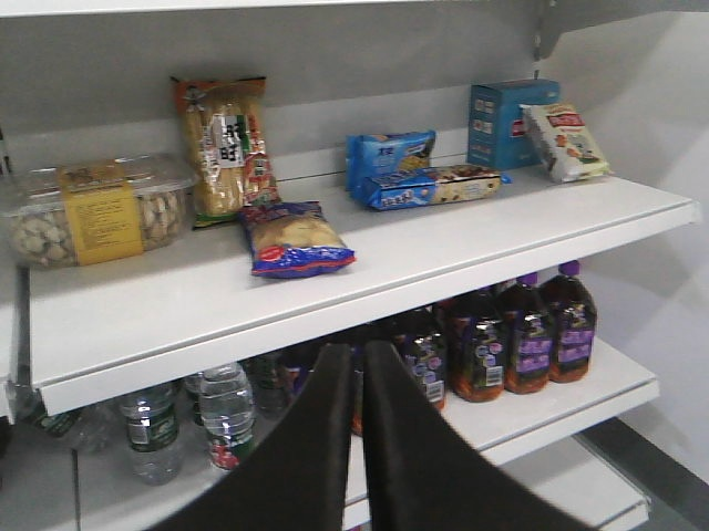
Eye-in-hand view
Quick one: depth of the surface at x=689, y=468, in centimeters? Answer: It's 112.0 centimeters away.
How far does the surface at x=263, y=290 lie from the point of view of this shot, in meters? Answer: Roughly 0.591 meters.
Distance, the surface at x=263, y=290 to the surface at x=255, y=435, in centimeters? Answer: Roughly 25.8 centimeters.
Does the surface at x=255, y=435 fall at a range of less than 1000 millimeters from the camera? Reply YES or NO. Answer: YES.
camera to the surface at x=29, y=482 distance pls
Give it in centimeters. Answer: Roughly 72.1 centimeters.
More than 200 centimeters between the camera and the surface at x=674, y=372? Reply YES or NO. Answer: NO.
